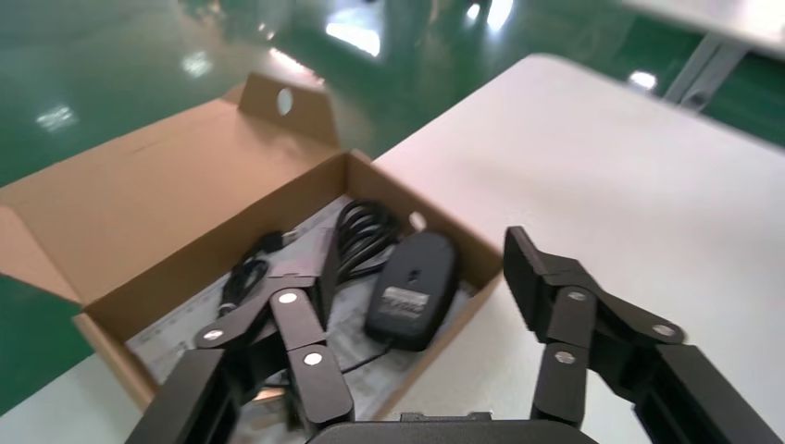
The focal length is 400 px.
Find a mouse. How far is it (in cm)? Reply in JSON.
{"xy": [414, 287], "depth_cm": 30.2}
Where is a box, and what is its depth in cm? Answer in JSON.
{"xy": [139, 208], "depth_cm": 31.5}
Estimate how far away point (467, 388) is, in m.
0.298
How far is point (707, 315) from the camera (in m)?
0.365
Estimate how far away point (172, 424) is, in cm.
7.6
